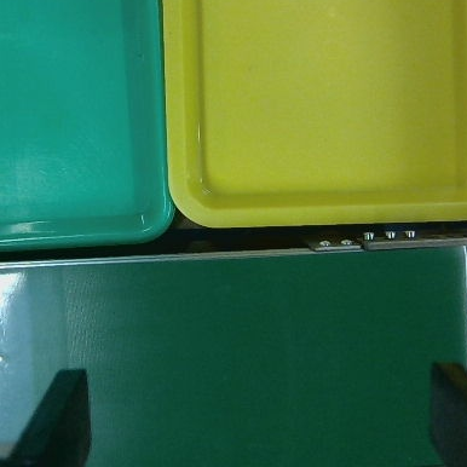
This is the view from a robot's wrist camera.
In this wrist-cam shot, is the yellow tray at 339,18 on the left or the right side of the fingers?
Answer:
Right, I think.
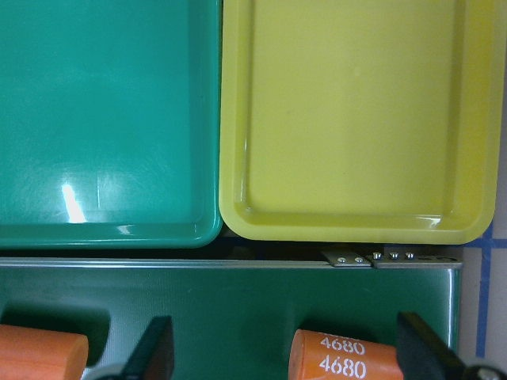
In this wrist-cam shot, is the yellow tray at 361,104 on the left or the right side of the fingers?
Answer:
Right, I think.
